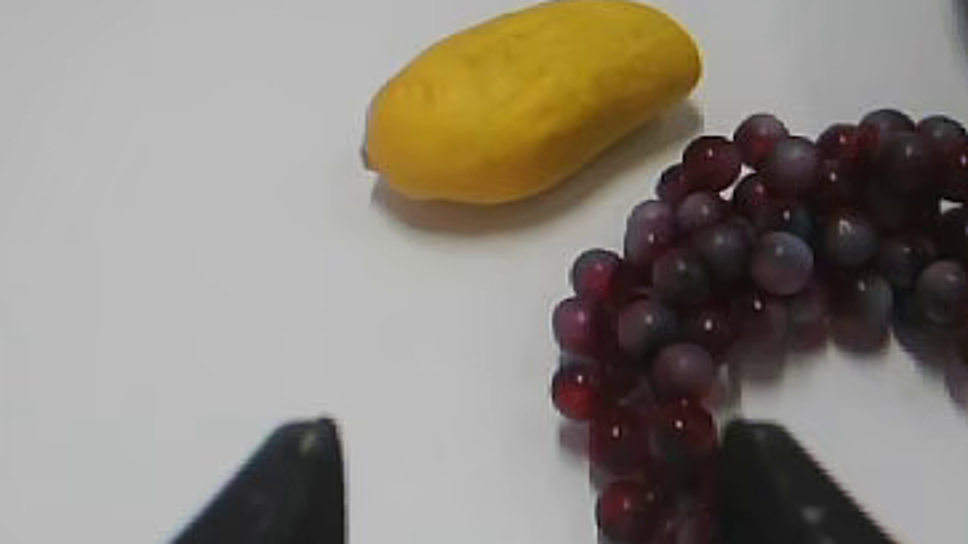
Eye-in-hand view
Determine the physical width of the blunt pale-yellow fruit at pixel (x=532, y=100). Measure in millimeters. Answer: 60 mm, roughly.
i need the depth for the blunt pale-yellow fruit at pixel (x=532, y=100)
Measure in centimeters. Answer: It's 41.9 cm away.
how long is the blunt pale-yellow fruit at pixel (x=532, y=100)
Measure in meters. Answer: 0.120 m or so.
